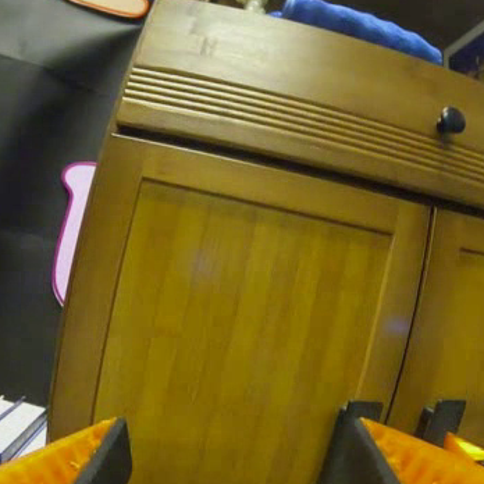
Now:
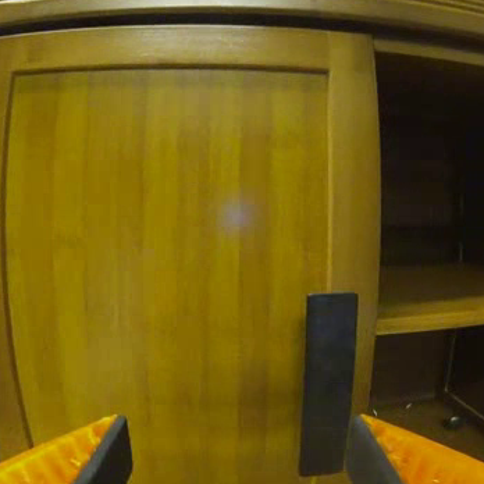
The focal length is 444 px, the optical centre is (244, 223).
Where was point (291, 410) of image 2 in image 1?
[309, 477]
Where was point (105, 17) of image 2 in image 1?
[228, 147]
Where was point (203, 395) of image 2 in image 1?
[243, 460]
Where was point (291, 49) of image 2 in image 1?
[369, 211]
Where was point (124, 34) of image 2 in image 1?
[243, 169]
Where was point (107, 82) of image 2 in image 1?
[225, 210]
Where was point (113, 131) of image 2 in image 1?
[222, 252]
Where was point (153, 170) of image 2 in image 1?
[248, 289]
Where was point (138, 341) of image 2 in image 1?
[203, 415]
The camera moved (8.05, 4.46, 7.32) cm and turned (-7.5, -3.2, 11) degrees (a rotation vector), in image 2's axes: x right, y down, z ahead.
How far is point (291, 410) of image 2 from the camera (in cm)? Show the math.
In image 1: (309, 477)
Lens distortion: too large to triangulate
Estimated depth ≈ 26.7 cm
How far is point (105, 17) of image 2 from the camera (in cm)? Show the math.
In image 1: (228, 147)
Lens distortion: too large to triangulate
Estimated depth ≈ 24.3 cm
